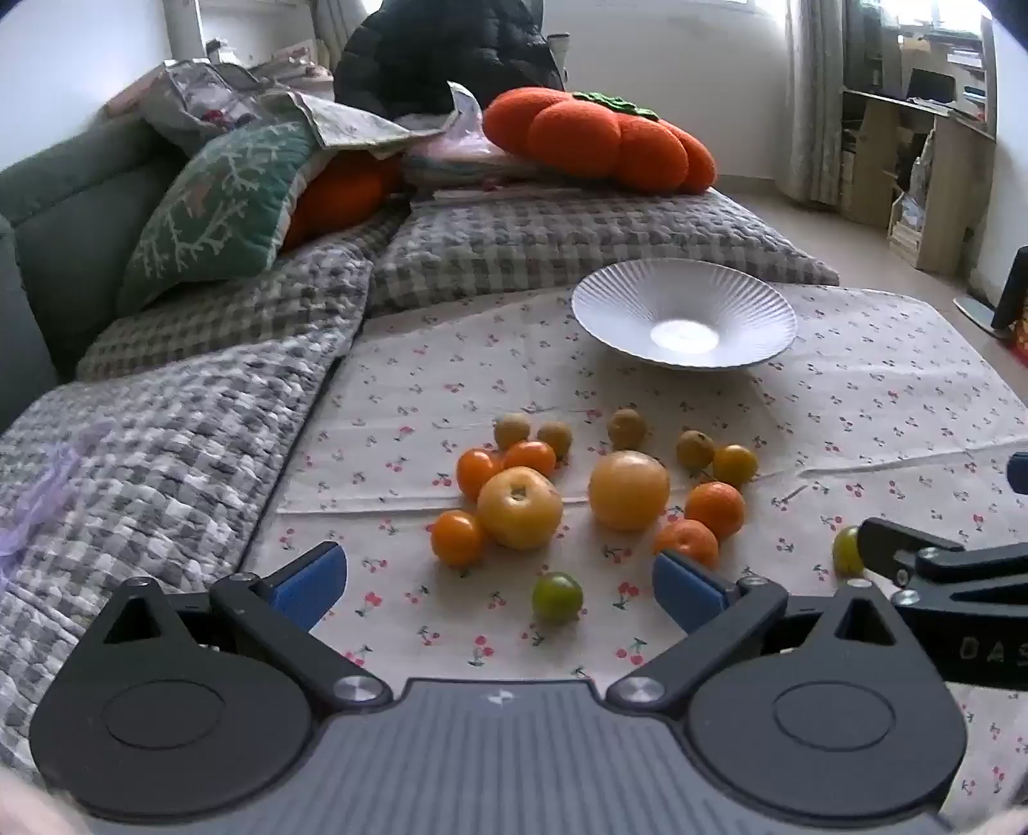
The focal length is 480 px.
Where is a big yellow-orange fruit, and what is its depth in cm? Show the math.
Location: (629, 485)
Opposite edges: (615, 529), (640, 453)
Size in the image = sqrt((640 - 615)^2 + (529 - 453)^2) = 80 px
Real size ≈ 4.9 cm
Depth = focal length * real size / size in the image = 480 * 4.9 / 80 = 29.4 cm
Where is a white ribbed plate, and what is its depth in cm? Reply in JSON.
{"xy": [665, 311], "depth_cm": 46.0}
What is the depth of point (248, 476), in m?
0.329
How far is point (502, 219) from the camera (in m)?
0.561
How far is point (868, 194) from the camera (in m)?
1.628
